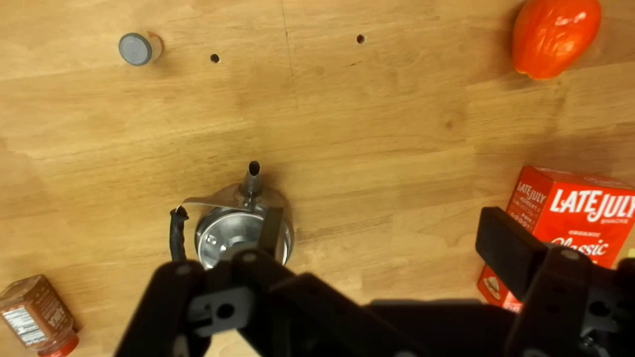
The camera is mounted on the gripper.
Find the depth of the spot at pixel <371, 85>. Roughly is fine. 41 cm
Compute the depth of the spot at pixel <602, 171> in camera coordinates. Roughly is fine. 49 cm
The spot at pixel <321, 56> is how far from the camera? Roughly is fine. 40 cm
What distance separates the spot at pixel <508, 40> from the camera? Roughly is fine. 41 cm
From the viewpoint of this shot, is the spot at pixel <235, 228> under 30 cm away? No
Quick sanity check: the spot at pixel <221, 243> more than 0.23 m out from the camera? Yes
